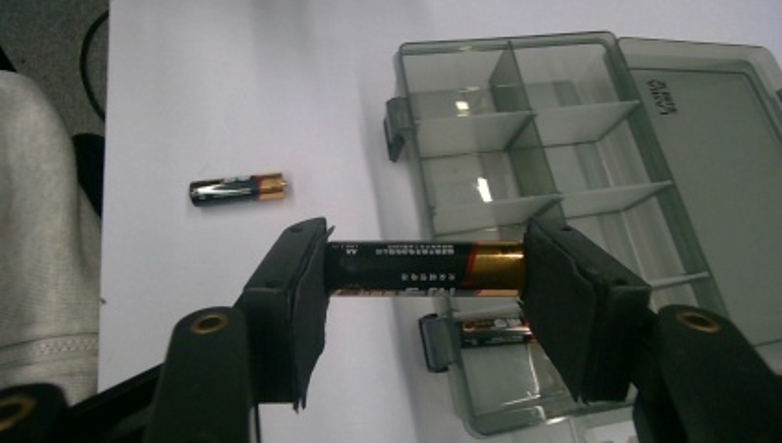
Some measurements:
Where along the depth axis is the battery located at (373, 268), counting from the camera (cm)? 8.4 centimeters
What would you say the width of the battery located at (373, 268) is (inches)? 0.4 inches
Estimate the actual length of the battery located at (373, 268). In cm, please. 4.2 centimeters
